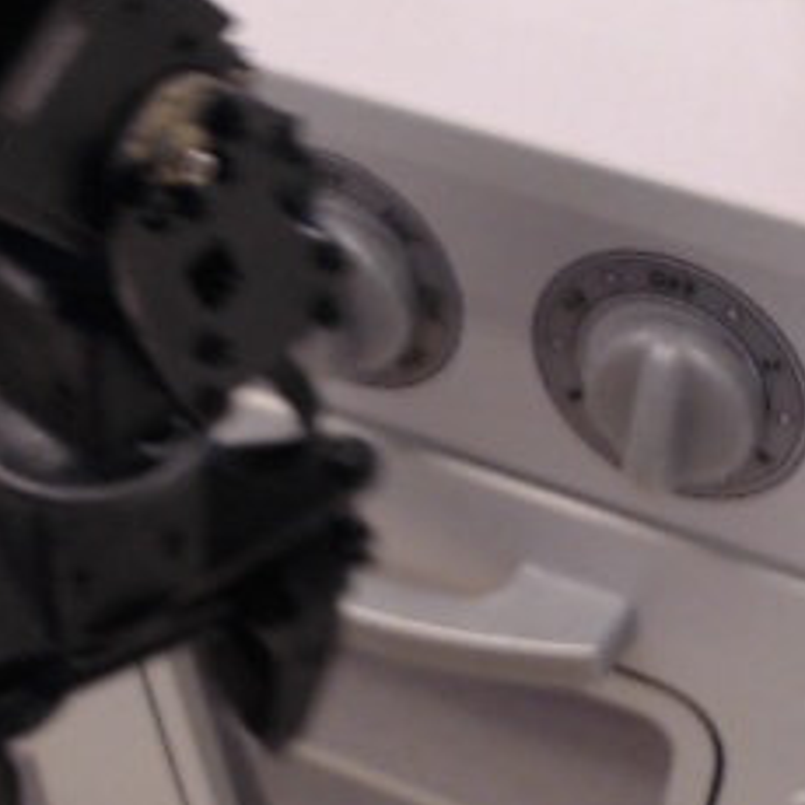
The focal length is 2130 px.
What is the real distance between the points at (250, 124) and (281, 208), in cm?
2.1
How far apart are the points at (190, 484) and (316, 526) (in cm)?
4.9
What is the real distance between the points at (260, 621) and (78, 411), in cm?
8.5
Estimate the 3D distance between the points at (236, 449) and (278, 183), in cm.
8.0
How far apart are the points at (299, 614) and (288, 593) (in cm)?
0.4
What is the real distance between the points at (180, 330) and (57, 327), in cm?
1.8
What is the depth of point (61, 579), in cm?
33.2
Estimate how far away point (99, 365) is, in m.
0.290
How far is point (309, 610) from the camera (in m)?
0.374
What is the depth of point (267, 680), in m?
0.393
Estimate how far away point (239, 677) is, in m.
0.409
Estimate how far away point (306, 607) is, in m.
0.374
